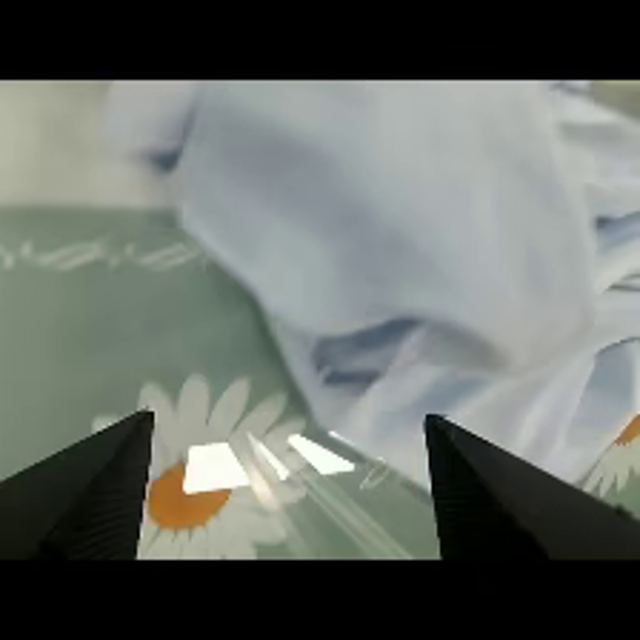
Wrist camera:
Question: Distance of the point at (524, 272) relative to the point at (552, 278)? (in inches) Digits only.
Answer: 1.0

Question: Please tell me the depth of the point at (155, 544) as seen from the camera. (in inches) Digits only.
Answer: 12.0

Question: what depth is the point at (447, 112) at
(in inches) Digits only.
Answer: 12.7

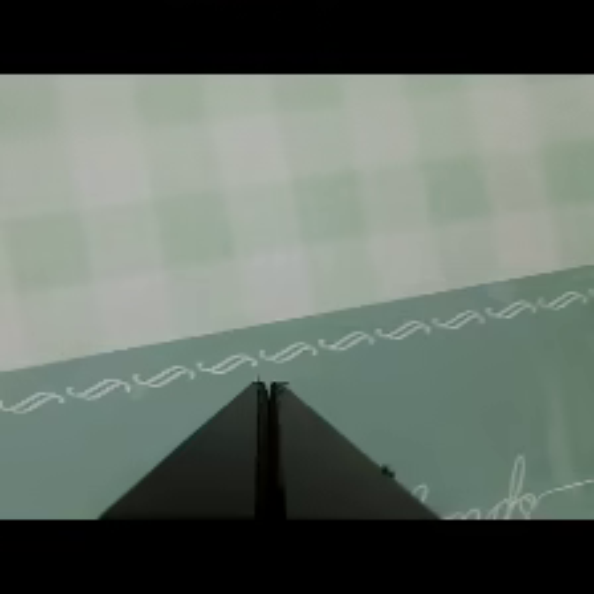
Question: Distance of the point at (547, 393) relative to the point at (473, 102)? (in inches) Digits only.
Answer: 7.4

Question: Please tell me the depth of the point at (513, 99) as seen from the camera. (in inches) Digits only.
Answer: 15.7

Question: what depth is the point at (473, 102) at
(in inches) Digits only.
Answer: 15.5

